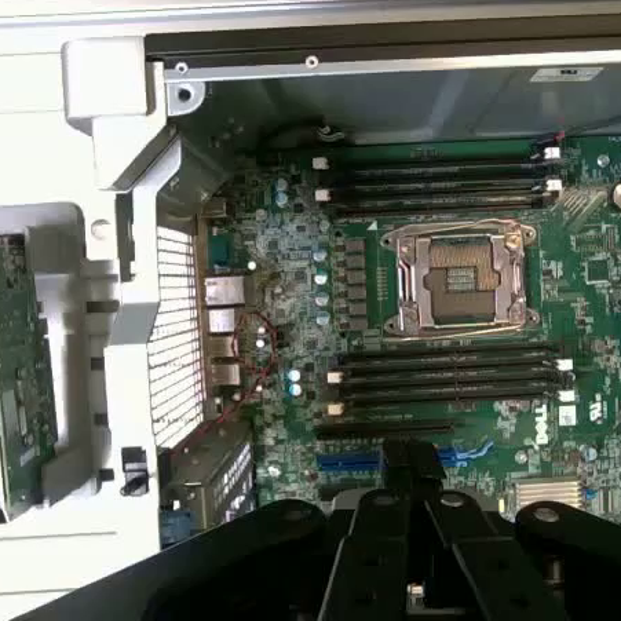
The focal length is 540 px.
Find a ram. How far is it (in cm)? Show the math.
Pixel: (21, 373)
Opposite edges: (9, 234), (34, 505)
Apparent span = √((34 − 9)² + (505 − 234)²) = 272 px
Actual span ≈ 16.5 cm
Distance = focal length × actual span ÷ apparent span = 540 × 16.5 ÷ 272 = 32.8 cm
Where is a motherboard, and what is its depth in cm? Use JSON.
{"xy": [587, 304], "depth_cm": 36.0}
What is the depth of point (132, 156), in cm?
21.1
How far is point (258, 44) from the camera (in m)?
0.208
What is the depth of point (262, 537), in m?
0.093
